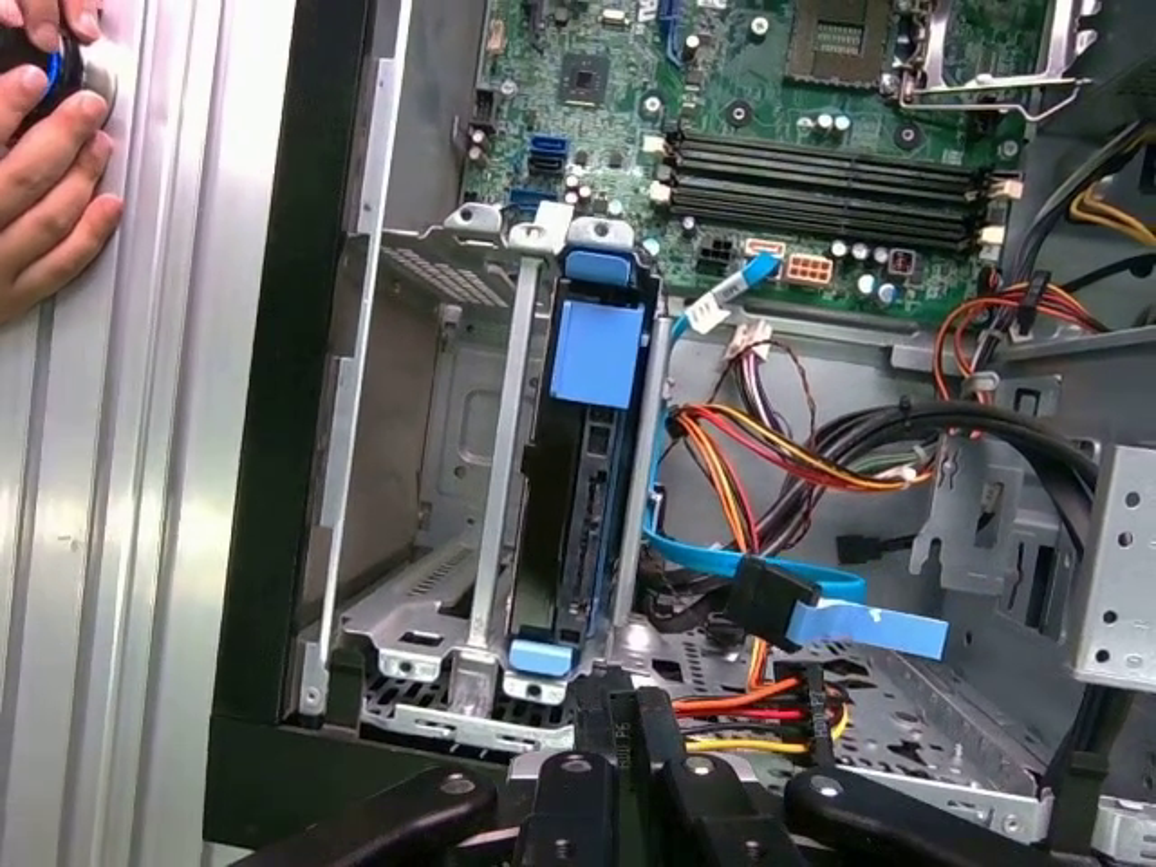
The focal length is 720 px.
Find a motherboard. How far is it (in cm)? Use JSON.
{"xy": [741, 127], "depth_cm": 32.2}
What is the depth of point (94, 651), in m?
0.38
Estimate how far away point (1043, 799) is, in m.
0.18
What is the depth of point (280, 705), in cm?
18.6
